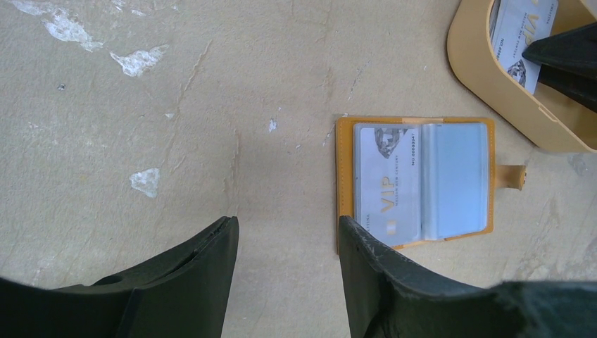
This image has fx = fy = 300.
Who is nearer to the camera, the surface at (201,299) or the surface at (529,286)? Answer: The surface at (529,286)
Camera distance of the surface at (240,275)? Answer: Roughly 20 cm
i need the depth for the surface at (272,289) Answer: Roughly 21 cm
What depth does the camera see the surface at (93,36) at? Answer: Roughly 17 cm
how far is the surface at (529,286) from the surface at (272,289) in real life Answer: Roughly 19 cm
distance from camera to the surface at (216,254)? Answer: Roughly 11 cm
